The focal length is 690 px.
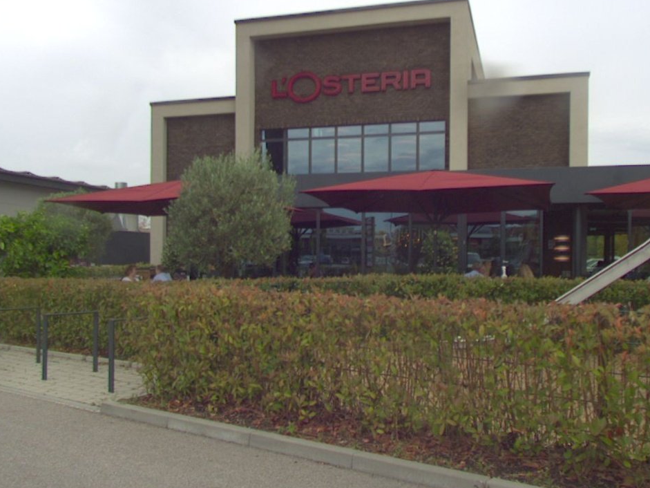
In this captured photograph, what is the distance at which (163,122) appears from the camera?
25.2 meters

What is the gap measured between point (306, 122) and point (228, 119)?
9.58 feet

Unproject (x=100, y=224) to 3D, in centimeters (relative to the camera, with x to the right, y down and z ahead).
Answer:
(-577, -47, 1754)

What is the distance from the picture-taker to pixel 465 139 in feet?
72.0

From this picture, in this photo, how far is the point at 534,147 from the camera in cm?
2178

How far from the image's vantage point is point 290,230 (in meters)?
9.69

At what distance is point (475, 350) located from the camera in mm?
4668

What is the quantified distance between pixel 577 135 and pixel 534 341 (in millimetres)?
18448

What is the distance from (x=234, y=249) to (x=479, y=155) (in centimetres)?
1468

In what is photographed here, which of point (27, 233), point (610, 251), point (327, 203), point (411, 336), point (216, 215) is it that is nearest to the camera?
point (411, 336)

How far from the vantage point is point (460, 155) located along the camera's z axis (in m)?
21.9

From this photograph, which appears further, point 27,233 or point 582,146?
point 582,146

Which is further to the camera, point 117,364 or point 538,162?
point 538,162

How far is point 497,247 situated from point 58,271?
1073 cm

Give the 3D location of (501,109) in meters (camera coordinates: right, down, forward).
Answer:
(5.57, -4.12, 22.10)

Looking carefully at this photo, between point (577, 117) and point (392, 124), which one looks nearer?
point (577, 117)

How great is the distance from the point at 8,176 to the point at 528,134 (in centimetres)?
2379

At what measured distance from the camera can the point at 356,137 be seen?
2349 centimetres

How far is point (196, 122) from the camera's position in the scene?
2499cm

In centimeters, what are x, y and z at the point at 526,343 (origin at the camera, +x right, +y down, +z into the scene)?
(127, 61, 438)

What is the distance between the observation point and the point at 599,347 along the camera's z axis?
4196 millimetres

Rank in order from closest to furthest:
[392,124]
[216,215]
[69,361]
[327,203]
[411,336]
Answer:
1. [411,336]
2. [216,215]
3. [69,361]
4. [327,203]
5. [392,124]

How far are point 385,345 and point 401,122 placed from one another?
1859 cm
